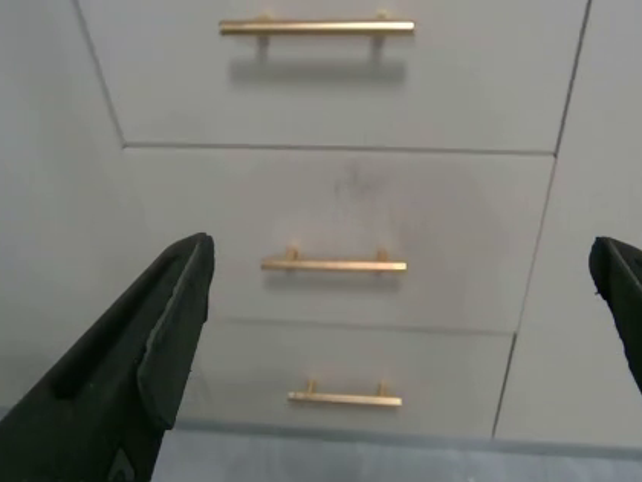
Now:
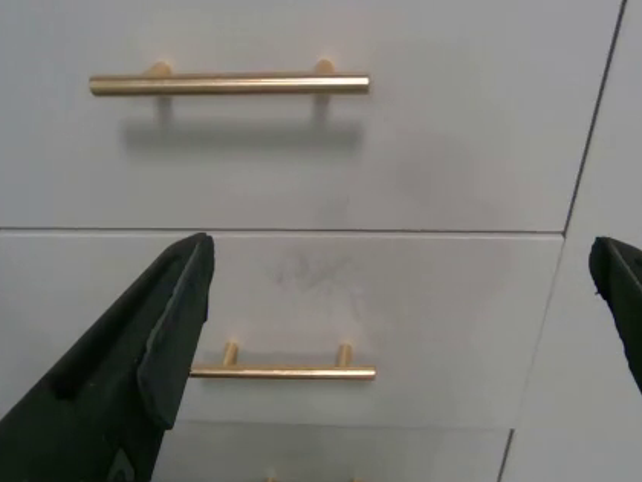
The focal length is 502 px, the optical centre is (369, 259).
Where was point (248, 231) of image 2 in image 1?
[315, 147]
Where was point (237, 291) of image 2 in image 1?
[302, 198]
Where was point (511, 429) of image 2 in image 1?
[514, 332]
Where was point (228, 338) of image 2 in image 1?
[290, 242]
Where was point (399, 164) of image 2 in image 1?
[431, 93]
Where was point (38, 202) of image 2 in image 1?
[162, 121]
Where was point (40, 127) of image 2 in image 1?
[173, 61]
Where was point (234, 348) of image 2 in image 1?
[294, 252]
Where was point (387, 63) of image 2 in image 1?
[426, 15]
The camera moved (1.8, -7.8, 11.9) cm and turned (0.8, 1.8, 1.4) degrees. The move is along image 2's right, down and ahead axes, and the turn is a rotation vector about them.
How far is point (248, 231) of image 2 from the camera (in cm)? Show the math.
Same point in image 1: (315, 147)
Lens distortion: small
With the camera's turn undone = (315, 147) rotated by (-0.8, -1.8, -1.4) degrees = (297, 155)
Disparity in y = 155 - 231 = -76 px
Pixels from centre = 155 - 259 = -104 px
Depth = (focal length * move down - pixels from centre * move ahead) / disparity = (502 * (-7.8) - (-104) * 11.9) / (-76) = (-3915.6 - (-1237.6)) / (-76) = -2678 / (-76) = 35.2 cm
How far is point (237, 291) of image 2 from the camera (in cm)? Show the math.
Same point in image 1: (302, 198)
Lens distortion: small
With the camera's turn undone = (302, 198) rotated by (-0.8, -1.8, -1.4) degrees = (285, 207)
Disparity in y = 207 - 291 = -84 px
Pixels from centre = 207 - 259 = -52 px
Depth = (focal length * move down - pixels from centre * move ahead) / disparity = (502 * (-7.8) - (-52) * 11.9) / (-84) = (-3915.6 - (-618.8)) / (-84) = -3296.8 / (-84) = 39.2 cm
